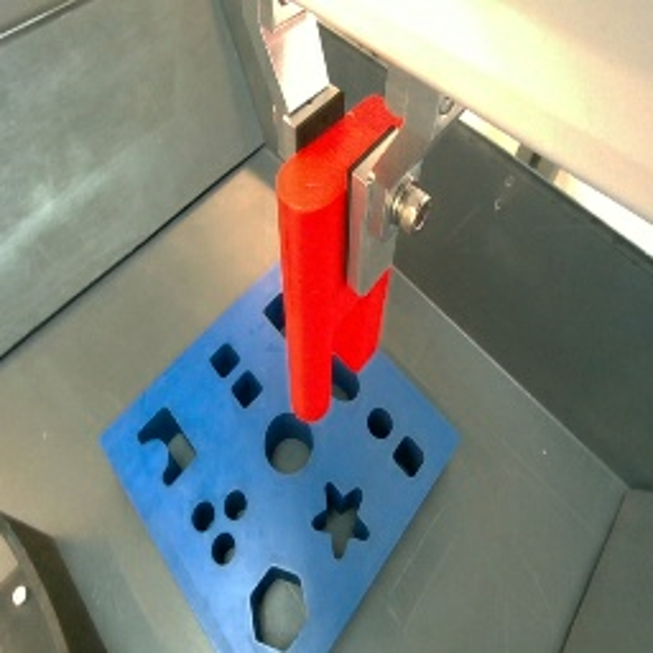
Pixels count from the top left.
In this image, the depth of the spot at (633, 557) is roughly 33.4 cm.
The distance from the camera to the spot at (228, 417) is 35.6 cm.
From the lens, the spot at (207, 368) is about 37.4 cm away.
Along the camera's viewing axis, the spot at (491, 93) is 6.9 cm out.
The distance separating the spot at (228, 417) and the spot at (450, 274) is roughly 26.5 cm.
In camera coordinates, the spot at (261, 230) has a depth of 51.1 cm.
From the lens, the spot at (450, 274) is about 44.4 cm away.
